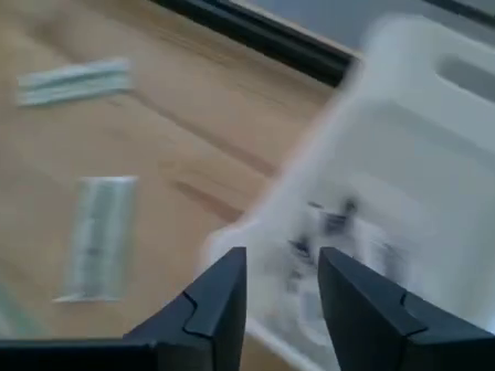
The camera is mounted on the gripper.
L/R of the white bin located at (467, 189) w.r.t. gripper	Right
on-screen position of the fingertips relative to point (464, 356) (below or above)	Above
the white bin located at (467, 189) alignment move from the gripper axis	Right: 13.4 centimetres / down: 2.2 centimetres
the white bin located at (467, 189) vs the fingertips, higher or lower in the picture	Higher
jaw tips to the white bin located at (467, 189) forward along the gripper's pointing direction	13.2 centimetres
